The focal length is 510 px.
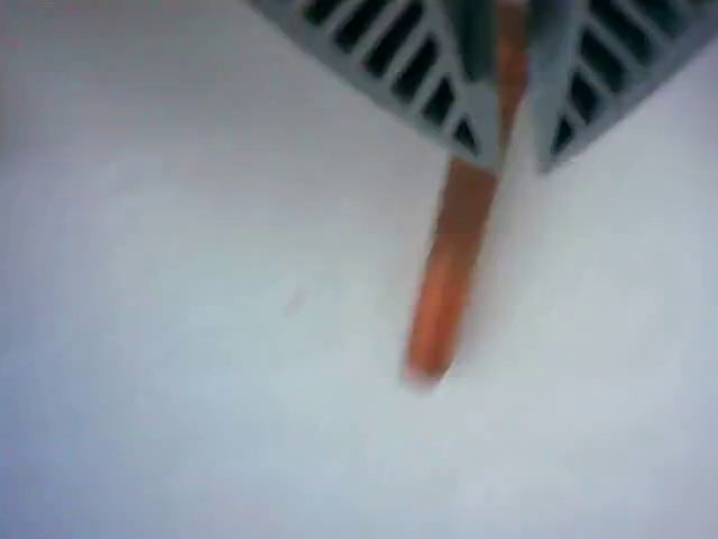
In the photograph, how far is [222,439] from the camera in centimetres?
17.1

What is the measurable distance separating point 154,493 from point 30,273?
8.5cm

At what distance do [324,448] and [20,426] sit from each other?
96 mm

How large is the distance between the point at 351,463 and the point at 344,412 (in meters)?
0.017

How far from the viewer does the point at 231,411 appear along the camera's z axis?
0.175m

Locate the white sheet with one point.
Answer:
[168,336]

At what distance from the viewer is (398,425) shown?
0.188m

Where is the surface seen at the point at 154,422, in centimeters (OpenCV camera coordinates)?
(-6.3, 5.2, 16.7)

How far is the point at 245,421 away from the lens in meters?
0.175

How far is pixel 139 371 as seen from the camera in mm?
172

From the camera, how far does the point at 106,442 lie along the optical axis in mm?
161

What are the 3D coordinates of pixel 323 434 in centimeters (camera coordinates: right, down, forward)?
(-0.8, 6.0, 18.0)

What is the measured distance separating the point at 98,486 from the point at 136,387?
0.031 meters

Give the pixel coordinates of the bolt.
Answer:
(449, 282)

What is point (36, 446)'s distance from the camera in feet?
0.513

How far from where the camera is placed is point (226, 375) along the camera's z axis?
0.179 meters
